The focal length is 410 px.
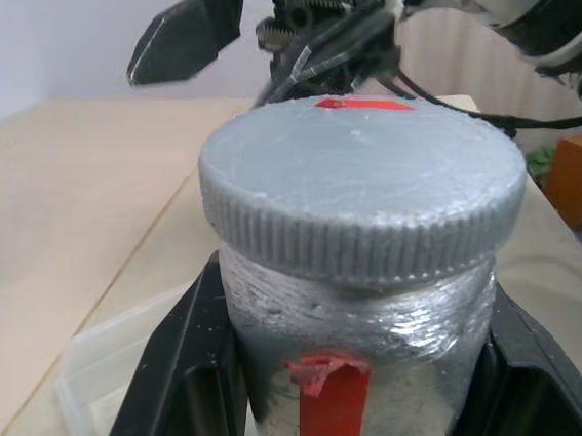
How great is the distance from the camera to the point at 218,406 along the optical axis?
0.062 metres

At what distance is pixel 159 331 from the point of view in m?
0.066

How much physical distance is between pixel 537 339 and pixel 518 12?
246 mm

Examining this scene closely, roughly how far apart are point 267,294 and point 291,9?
13.8 cm

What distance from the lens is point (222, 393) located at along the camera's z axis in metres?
0.061

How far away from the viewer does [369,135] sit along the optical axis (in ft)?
0.208

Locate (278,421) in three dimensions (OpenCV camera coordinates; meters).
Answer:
(-0.002, 0.035, 0.068)

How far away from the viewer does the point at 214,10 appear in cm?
15.7

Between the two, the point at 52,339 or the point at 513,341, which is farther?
the point at 52,339

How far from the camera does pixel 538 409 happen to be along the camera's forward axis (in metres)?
0.059

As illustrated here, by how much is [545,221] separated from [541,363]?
32.4cm

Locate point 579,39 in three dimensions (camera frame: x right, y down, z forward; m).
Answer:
(0.177, -0.110, 0.245)

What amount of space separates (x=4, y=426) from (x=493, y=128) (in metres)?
0.288

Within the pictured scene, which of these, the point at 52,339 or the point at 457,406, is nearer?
the point at 457,406

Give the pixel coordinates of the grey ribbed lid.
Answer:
[362, 185]

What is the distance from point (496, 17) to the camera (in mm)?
247

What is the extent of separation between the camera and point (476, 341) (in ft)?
0.197
